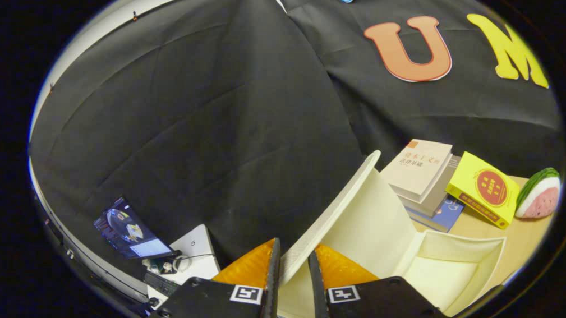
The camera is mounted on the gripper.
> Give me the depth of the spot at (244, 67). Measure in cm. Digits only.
62.0
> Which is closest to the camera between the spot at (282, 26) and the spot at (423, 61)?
spot at (423, 61)
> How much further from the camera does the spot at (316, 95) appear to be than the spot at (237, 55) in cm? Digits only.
16.0
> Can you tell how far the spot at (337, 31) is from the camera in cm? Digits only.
61.2
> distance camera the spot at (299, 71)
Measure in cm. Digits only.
70.3
